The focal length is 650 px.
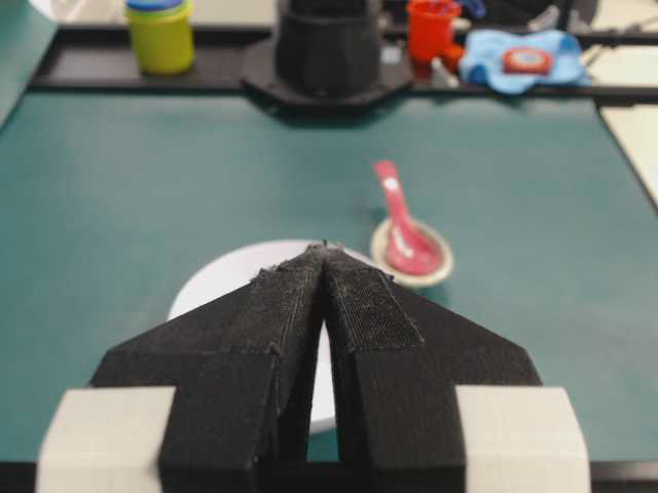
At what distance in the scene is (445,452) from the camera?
0.06m

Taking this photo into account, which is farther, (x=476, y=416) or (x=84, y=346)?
(x=84, y=346)

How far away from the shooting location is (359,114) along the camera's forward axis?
818 millimetres

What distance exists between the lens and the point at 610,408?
45.8cm

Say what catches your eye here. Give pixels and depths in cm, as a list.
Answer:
- spoon (400, 225): 57.3 cm
- bowl (428, 269): 54.6 cm
- red cup (431, 29): 90.3 cm
- yellow jar (160, 36): 85.4 cm

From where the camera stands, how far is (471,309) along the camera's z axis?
0.54 m

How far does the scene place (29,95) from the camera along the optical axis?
2.798ft

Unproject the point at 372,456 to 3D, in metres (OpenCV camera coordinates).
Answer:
(0.005, 0.018, 0.056)

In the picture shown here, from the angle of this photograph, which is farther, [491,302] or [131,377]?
[491,302]

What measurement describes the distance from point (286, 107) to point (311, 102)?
0.04 meters

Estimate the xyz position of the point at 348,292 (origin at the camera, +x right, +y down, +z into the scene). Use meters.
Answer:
(0.004, 0.007, 0.094)

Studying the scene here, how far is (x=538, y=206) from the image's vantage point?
2.204 feet

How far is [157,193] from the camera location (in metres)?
0.68

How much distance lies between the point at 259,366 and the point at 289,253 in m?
0.48

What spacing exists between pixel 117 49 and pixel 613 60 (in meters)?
0.78

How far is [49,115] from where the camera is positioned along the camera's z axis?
2.660ft

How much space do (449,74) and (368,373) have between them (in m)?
0.90

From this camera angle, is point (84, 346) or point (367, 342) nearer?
point (367, 342)
